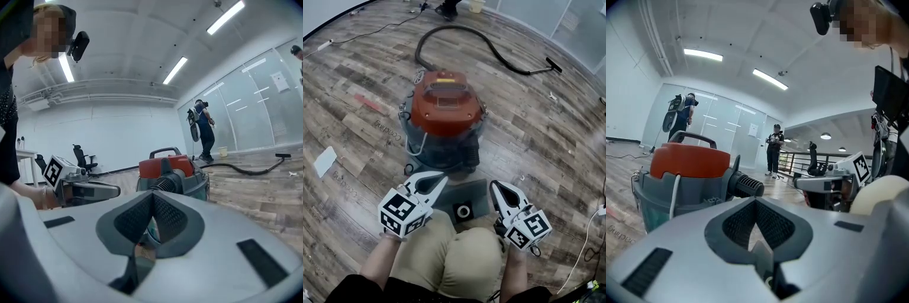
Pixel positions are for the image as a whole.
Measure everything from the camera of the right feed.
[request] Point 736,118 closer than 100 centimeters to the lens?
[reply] nope
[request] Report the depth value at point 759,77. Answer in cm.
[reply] Its depth is about 307.6 centimeters.
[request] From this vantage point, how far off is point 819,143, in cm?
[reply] Looks like 485.0 centimeters.
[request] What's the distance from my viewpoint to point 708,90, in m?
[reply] Roughly 2.731 meters.
